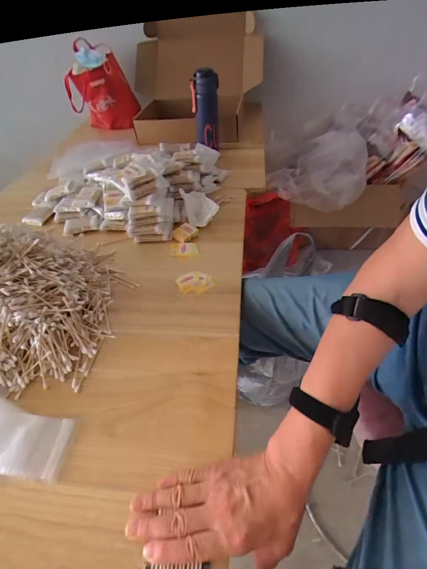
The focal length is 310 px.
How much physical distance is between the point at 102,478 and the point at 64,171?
921 mm

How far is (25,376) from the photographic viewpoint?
1.486 feet

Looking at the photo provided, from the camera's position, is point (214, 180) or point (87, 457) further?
point (214, 180)

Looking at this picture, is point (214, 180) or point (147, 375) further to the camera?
point (214, 180)

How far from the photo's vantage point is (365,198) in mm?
1142

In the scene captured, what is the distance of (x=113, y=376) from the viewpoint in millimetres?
453

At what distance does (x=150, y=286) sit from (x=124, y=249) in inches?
5.49

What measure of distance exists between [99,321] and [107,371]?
9.9 centimetres

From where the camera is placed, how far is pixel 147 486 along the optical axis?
0.35 m

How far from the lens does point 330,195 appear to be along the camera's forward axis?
1091 millimetres

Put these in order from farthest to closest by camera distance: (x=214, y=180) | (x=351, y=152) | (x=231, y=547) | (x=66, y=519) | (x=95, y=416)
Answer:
1. (x=351, y=152)
2. (x=214, y=180)
3. (x=95, y=416)
4. (x=66, y=519)
5. (x=231, y=547)

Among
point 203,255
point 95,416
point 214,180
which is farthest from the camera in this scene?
point 214,180

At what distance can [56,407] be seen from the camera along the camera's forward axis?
425mm

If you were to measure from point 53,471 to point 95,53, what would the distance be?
1.32 metres

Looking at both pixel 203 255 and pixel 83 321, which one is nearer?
pixel 83 321

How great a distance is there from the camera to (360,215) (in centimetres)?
118.0

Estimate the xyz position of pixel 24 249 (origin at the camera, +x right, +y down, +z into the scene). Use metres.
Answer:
(-0.305, -0.056, 0.502)

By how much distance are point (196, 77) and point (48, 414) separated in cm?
88.5

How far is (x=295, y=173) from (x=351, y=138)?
10.54 inches

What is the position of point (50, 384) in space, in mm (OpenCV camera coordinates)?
(-238, 146, 453)

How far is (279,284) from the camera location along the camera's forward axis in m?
0.55

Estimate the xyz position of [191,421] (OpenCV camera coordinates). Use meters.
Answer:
(-0.029, 0.178, 0.403)

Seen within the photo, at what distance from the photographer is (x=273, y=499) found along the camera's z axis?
30.2 cm
